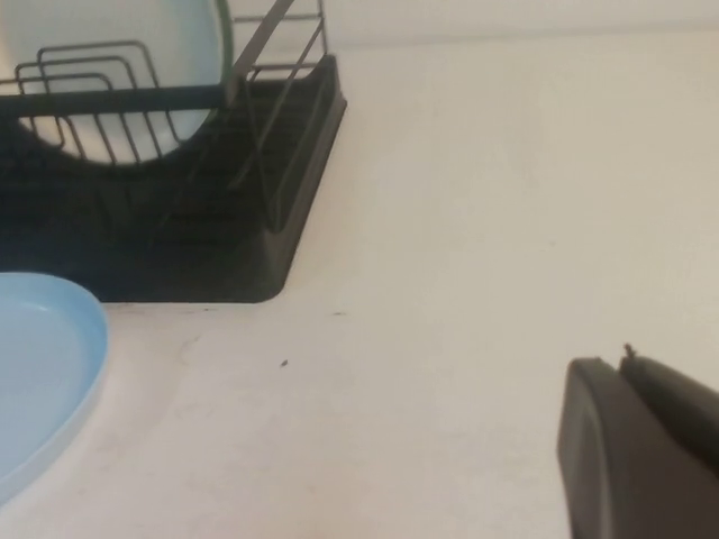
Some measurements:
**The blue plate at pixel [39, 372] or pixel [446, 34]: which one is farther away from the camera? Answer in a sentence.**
Seen from the camera, of the blue plate at pixel [39, 372] and pixel [446, 34] the further one is pixel [446, 34].

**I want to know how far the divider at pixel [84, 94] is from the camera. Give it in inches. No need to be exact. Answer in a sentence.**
In camera coordinates, the divider at pixel [84, 94] has a depth of 16 inches.

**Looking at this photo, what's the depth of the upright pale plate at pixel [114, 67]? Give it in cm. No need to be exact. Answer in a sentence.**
The camera is separated from the upright pale plate at pixel [114, 67] by 48 centimeters.

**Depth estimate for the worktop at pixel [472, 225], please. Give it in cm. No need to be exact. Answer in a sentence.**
The range from the camera to the worktop at pixel [472, 225] is 46 centimeters.

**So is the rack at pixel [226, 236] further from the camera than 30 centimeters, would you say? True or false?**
true

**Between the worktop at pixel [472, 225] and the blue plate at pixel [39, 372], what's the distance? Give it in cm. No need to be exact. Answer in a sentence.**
The worktop at pixel [472, 225] and the blue plate at pixel [39, 372] sit about 28 centimeters from each other.

